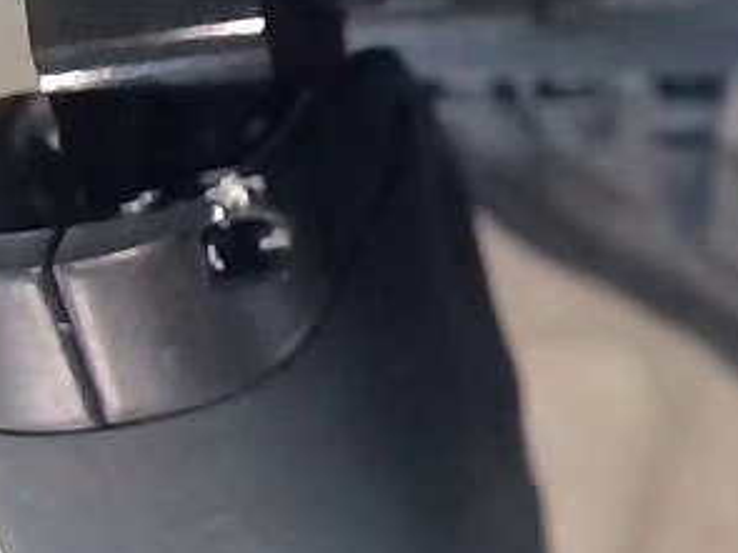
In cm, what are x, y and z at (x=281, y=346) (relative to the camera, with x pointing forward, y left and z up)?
(5.4, 0.6, -0.5)

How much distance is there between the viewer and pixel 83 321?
54mm

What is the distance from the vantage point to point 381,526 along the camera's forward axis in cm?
5.9

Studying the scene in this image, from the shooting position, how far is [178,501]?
0.192 feet

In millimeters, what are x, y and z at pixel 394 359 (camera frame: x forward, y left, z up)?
(58, -2, -6)

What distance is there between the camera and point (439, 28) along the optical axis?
2.70 inches

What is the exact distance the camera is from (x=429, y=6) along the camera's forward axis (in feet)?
0.216

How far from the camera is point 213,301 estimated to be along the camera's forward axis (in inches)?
2.06

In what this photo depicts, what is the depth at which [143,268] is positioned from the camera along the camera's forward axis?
5.2 cm

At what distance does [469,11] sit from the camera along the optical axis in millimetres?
67

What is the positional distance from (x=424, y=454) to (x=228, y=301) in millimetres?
19

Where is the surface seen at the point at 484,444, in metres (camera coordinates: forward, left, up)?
(0.064, -0.010, -0.014)

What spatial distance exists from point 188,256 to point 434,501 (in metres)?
0.026

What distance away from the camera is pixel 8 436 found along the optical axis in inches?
2.43

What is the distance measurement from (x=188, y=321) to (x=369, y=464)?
0.053ft
